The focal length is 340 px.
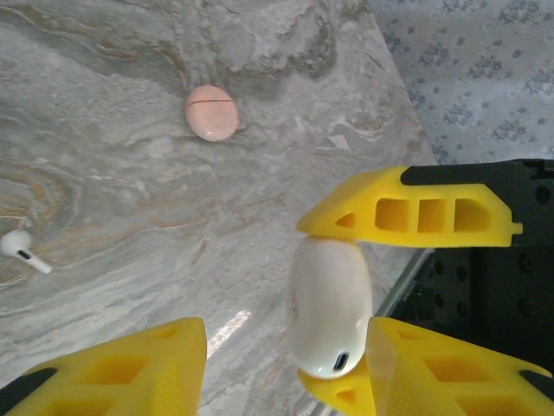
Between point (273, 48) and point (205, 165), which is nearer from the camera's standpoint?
point (205, 165)

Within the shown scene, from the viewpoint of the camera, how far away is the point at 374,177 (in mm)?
110

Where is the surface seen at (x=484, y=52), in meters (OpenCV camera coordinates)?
(0.329, -0.252, 0.544)

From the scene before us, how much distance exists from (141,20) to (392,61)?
416 mm

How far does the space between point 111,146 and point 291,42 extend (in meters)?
0.26

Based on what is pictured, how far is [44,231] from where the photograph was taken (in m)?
0.22

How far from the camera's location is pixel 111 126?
25.8 centimetres

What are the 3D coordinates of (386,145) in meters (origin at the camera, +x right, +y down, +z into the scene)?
(0.156, -0.094, 0.502)

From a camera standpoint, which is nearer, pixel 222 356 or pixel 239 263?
pixel 222 356

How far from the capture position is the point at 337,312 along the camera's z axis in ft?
0.32

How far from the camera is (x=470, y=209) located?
4.18 inches

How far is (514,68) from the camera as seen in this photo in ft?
1.74

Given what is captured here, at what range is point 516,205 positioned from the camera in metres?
0.10

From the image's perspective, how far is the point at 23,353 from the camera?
0.20 meters

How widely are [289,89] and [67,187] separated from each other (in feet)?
0.83

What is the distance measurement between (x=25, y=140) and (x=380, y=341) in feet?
0.82

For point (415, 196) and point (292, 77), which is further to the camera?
point (292, 77)

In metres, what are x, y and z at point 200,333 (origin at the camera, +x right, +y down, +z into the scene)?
(-0.021, 0.032, 0.088)

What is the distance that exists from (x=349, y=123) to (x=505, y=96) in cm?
30.5

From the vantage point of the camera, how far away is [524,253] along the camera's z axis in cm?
12.2

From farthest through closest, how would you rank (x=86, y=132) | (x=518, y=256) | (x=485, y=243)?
(x=86, y=132)
(x=518, y=256)
(x=485, y=243)

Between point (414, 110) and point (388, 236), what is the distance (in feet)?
1.76

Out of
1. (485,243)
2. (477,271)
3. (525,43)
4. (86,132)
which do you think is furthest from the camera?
(525,43)
